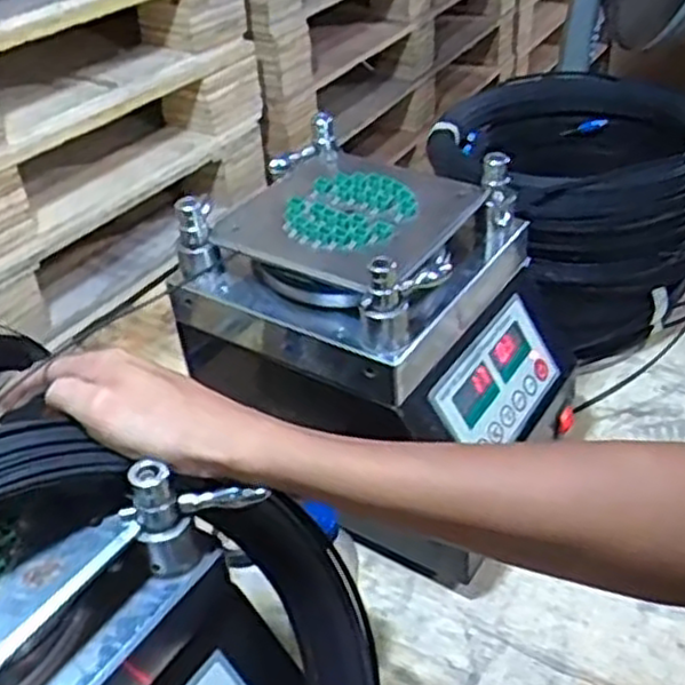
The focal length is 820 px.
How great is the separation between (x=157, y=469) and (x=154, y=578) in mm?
65

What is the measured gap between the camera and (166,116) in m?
1.280

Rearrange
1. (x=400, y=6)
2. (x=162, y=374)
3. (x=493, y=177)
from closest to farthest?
(x=162, y=374) → (x=493, y=177) → (x=400, y=6)

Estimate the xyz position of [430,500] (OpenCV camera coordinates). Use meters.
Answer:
(0.043, 0.077, 0.402)

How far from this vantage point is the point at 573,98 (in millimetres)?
1047

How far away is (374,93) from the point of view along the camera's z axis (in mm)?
1709

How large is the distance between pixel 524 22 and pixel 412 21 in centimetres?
76.7

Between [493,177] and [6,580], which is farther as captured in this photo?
[493,177]

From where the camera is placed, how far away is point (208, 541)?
0.462 m

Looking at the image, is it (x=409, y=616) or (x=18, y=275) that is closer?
(x=409, y=616)

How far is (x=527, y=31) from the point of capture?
7.764 feet

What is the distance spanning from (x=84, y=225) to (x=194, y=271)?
0.521 metres

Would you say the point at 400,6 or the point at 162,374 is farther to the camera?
the point at 400,6

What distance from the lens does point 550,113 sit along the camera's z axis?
3.485 ft

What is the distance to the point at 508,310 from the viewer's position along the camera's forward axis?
710 mm

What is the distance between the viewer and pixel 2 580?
40.8 centimetres

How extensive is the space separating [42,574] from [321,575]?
0.154m

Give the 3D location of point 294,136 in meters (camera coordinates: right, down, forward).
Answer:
(-0.082, -0.354, 1.425)

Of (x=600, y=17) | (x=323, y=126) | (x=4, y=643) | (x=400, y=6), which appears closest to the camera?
(x=4, y=643)

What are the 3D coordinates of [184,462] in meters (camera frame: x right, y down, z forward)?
(-0.080, 0.061, 0.423)

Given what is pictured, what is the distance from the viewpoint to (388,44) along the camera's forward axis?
5.523 feet

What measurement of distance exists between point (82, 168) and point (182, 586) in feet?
3.184

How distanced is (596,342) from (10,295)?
0.712 m
